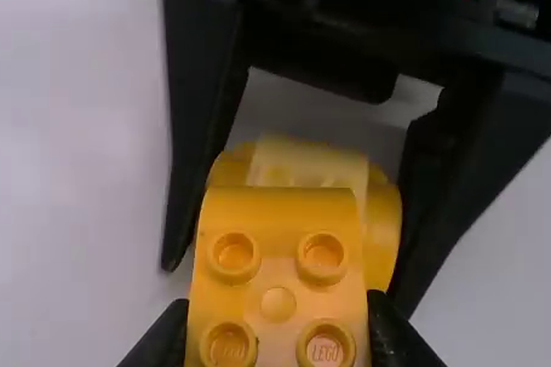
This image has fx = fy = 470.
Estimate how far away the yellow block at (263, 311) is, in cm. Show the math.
True size ≈ 3.2 cm
Opposite edges: (189, 311), (366, 311)
Size in pixels = 366 − 189 = 177 px
Depth = focal length × true size ÷ size in pixels = 470 × 3.2 ÷ 177 = 8.5 cm
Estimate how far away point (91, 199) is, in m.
0.16
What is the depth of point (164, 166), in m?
0.17
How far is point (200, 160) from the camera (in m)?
0.13
